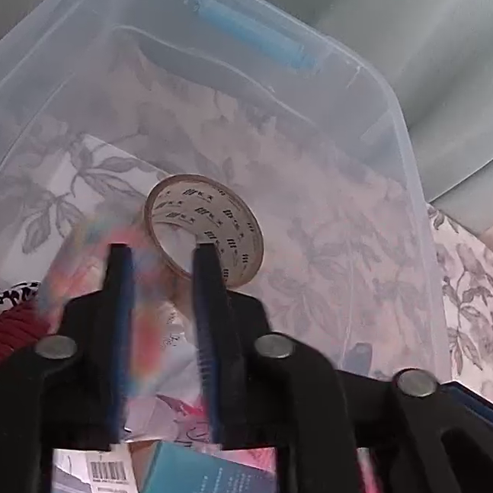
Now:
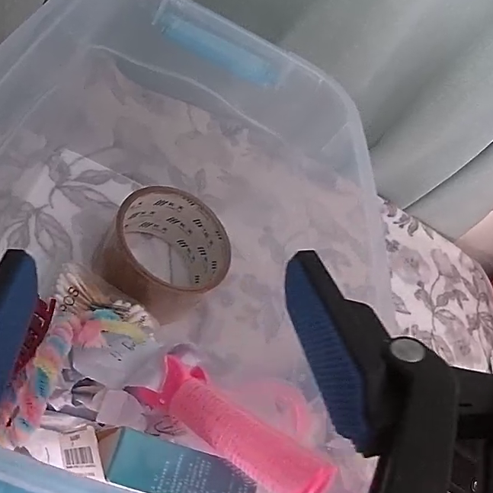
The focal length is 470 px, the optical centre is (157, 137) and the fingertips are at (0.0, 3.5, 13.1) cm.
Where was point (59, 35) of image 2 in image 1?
[82, 14]
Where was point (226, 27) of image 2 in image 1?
[262, 8]
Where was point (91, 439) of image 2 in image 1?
[124, 453]
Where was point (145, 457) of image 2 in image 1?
[182, 472]
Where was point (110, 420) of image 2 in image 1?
[139, 429]
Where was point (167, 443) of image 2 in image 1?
[205, 456]
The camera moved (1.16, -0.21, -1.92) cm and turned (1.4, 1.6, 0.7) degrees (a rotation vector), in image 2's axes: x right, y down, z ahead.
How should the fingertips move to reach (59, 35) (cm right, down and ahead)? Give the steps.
Match in image 1: (82, 14)
Lens distortion: small
Corrected for the turn = (82, 14) rotated by (-1.4, -1.6, -0.7) degrees = (68, 27)
Shift in x = 68 − 59 = 9 px, too small to triangulate
Depth ≈ 25.6 cm
Right of the camera ≈ -5.6 cm
Down from the camera ≈ -5.8 cm
Offset = (right, down, depth) − fingertips = (-5.6, -5.8, 25.6) − (0.0, 3.5, 13.1) = (-5.6, -9.3, 12.5) cm
Would the fingertips close on that exact spot? no
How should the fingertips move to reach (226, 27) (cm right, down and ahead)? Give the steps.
Match in image 1: (262, 8)
Lens distortion: too large to triangulate
Depth ≈ 32.0 cm
Right of the camera ≈ 4.8 cm
Down from the camera ≈ -7.7 cm
Offset = (right, down, depth) − fingertips = (4.8, -7.7, 32.0) − (0.0, 3.5, 13.1) = (4.8, -11.2, 18.9) cm
Would the fingertips close on that exact spot? no
